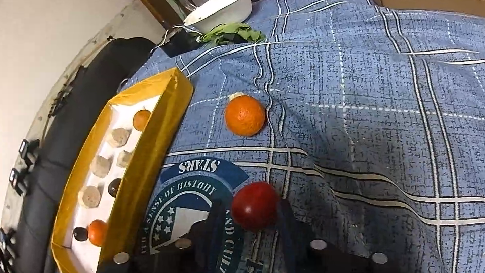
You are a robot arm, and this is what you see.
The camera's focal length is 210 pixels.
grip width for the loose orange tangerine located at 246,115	3.6 cm.
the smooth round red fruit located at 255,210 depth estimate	12.0 cm.
